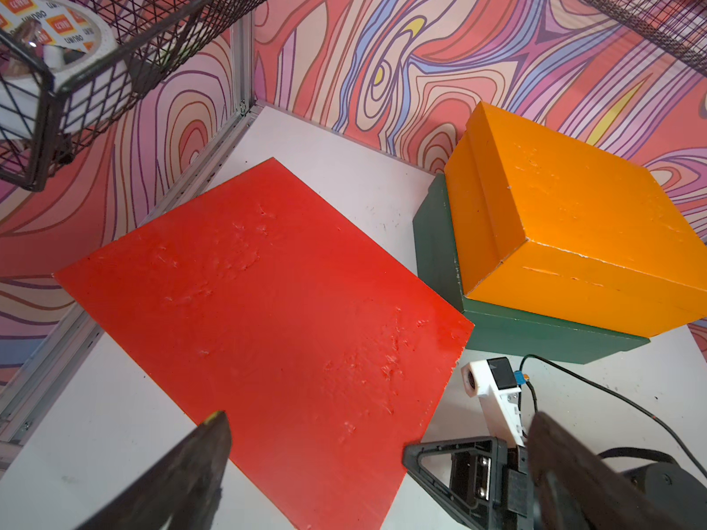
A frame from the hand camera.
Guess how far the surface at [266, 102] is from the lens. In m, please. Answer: Roughly 0.695 m from the viewpoint.
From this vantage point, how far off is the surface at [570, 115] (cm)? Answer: Approximately 58.2 cm.
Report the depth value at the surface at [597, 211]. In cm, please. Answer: 34.6 cm, roughly.
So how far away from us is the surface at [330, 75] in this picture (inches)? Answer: About 24.5 in.
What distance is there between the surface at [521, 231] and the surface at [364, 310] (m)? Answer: Straight line: 0.178 m.
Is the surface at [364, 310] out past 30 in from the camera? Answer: no
